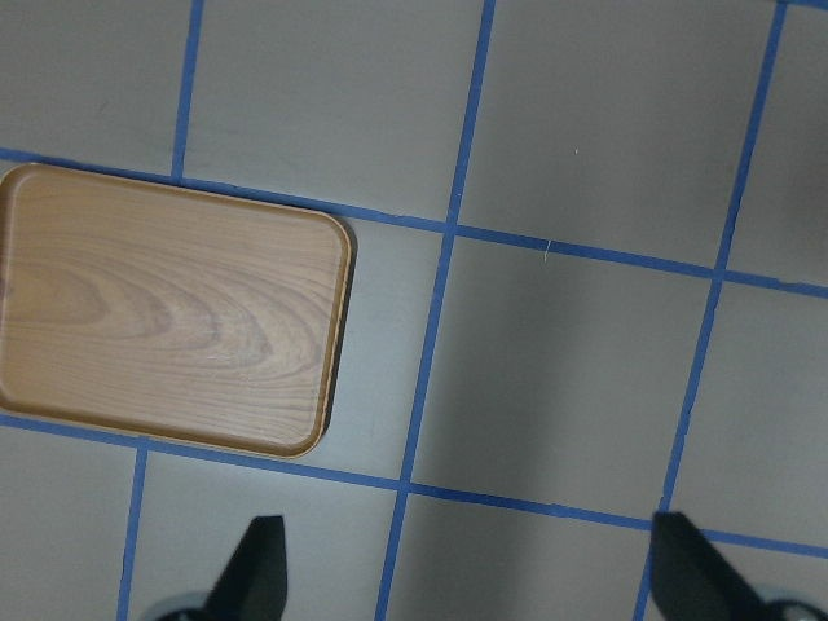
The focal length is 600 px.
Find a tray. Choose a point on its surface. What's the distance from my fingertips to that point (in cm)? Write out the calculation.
Where the fingertips would meet: at (463, 527), depth ~ 16.0 cm
Tray: at (174, 313), depth ~ 53.1 cm
Ahead = object depth - fingertip depth = 53.1 - 16.0 = 37.1 cm
Right of the fingertips ~ -23.0 cm
Down from the fingertips ~ -5.5 cm
Straight-line distance = sqrt(ahead**2 + right**2 + down**2) = sqrt(37.1**2 + (-23.0)**2 + (-5.5)**2) = 44.0 cm
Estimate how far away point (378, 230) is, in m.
0.526
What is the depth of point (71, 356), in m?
0.535
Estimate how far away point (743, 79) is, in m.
0.513
